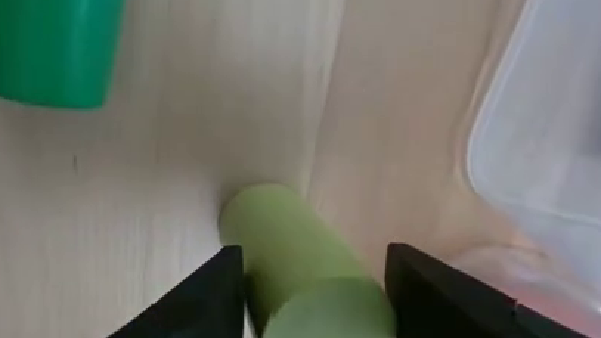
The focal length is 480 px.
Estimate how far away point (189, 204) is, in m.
0.146
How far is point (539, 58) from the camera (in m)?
0.151
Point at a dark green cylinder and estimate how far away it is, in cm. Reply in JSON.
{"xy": [46, 9], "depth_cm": 9.5}
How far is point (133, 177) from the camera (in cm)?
14.0
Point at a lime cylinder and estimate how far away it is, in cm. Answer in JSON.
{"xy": [306, 290], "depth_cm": 9.1}
